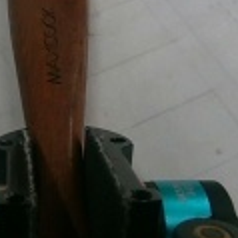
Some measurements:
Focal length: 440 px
When the handle at (52, 23) and the spot at pixel (135, 205) are compared by camera distance, the farther is the handle at (52, 23).
From where the picture was taken, the spot at pixel (137, 198) is about 74 millimetres away.
From where the picture was taken, the spot at pixel (207, 165) is about 121 millimetres away.
